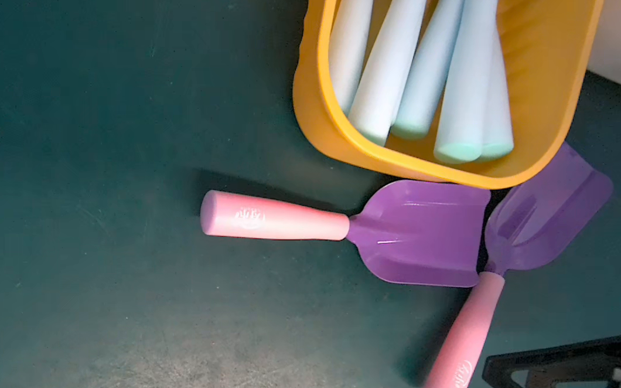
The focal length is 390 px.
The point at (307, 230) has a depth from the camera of 0.269 m.
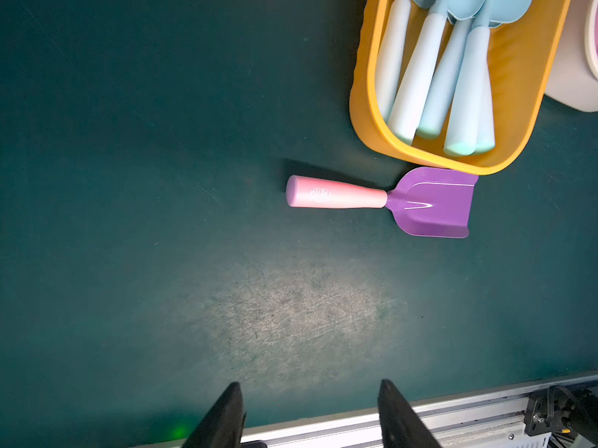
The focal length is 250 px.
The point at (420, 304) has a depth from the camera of 0.300 m.
